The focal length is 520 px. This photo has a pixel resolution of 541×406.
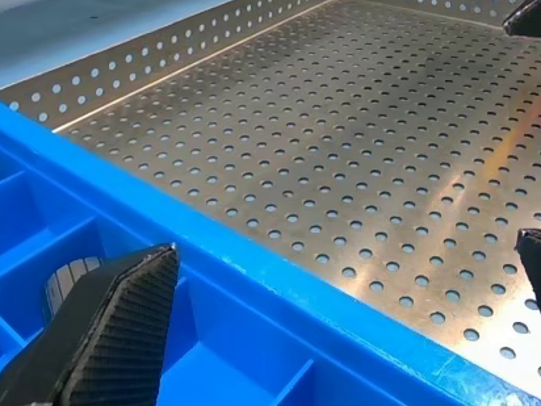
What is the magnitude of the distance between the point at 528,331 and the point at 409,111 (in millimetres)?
187

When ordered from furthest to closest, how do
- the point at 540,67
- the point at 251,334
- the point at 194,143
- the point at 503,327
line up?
1. the point at 540,67
2. the point at 194,143
3. the point at 503,327
4. the point at 251,334

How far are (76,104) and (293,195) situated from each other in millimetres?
189

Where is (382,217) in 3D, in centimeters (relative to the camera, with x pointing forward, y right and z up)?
(26.6, 5.9, -0.8)

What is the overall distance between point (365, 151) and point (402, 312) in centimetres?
12.6

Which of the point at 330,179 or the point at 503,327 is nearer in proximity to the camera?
the point at 503,327

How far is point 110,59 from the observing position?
384 mm

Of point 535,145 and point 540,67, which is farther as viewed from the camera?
point 540,67

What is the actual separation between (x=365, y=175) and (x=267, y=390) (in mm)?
148

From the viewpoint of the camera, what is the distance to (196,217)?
0.602 feet

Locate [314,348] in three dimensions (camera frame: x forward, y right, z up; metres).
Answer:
(0.152, 0.013, -0.043)

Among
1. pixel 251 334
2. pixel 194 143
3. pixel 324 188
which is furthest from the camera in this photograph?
pixel 194 143

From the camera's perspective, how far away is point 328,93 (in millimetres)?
377

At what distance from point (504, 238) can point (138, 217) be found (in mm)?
175

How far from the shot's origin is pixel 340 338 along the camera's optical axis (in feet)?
0.463

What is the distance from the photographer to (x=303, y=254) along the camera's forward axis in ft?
0.817

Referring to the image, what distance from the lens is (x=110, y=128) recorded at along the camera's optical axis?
359 millimetres

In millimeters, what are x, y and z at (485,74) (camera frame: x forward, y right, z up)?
(393, 170, 102)

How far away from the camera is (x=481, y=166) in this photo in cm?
29.7

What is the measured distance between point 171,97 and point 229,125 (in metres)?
0.068

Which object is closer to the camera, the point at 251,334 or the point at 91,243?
the point at 251,334

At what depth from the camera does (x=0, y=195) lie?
0.797ft

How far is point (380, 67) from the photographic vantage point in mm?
409
